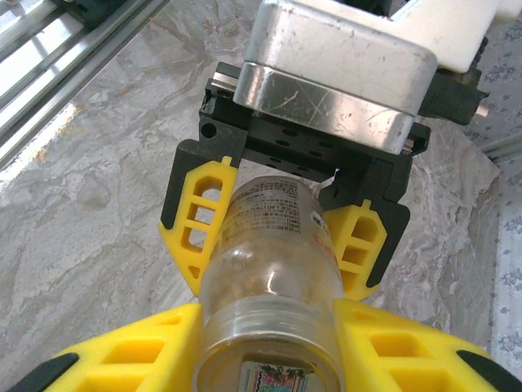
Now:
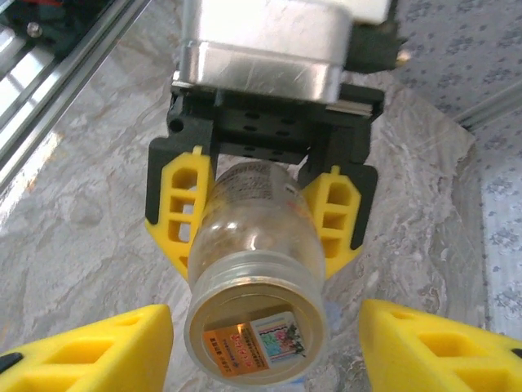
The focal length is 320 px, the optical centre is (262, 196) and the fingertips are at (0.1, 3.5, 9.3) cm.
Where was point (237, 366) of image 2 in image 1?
out of view
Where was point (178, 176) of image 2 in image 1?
[201, 183]
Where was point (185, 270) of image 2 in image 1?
[194, 282]
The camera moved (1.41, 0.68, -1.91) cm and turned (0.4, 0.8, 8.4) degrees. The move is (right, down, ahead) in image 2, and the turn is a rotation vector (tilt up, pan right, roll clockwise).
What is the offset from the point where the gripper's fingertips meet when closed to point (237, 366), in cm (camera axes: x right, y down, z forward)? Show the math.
Match in image 1: out of view, so can't triangulate
Depth by eye ≈ 9.2 cm
Right of the camera = (x − centre x) × depth / focal length = (237 − 262) × 9.2 / 320 = -0.7 cm
Down from the camera = (y − centre y) × depth / focal length = (366 − 196) × 9.2 / 320 = 4.9 cm
From the fingertips = (right, down, depth) − fingertips = (-0.7, 4.9, 9.2) − (0.1, 3.5, 9.3) = (-0.8, 1.4, -0.1) cm
Between the fingers? maybe
